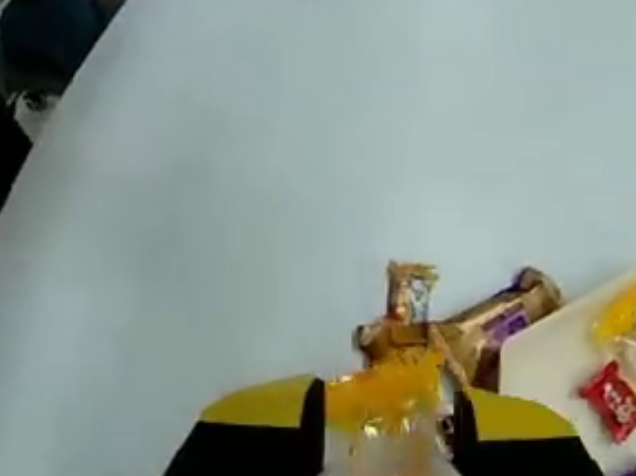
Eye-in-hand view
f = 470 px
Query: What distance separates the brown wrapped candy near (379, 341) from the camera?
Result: 22.7 centimeters
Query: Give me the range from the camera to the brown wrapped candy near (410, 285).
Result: 24.7 centimeters
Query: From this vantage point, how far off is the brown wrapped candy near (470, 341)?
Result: 22.7 centimeters
